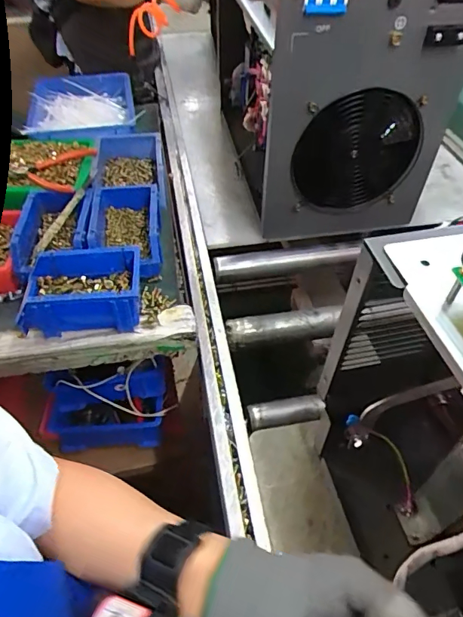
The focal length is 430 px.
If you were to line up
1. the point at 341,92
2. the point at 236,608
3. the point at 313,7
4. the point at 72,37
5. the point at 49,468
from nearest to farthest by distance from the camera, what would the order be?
the point at 236,608 → the point at 49,468 → the point at 313,7 → the point at 341,92 → the point at 72,37

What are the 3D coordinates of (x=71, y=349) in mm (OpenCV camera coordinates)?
(-212, 54, 576)

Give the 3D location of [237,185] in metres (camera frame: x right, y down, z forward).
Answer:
(0.013, -0.254, 0.895)

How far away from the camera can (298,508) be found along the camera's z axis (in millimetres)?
460

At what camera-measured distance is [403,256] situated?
0.974ft

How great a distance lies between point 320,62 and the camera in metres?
0.575

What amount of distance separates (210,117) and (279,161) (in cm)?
51.5

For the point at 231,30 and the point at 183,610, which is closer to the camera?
the point at 183,610

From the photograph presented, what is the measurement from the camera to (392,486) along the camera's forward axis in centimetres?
46.4

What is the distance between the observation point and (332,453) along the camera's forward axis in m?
0.481

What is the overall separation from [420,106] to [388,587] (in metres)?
0.613

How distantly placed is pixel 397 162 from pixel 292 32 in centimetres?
26.7

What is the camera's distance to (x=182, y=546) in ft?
1.009

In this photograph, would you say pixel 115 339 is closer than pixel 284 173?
Yes

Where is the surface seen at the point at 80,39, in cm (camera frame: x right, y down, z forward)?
(-42.8, -76.2, 123.1)

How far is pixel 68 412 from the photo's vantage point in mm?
841

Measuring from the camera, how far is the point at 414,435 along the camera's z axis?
1.669 feet

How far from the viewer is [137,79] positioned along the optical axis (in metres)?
1.129

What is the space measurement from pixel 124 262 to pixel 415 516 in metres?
0.476

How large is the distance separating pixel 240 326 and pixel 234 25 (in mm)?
734

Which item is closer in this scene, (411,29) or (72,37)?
(411,29)

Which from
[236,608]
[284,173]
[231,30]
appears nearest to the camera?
[236,608]

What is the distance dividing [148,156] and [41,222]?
0.855 ft
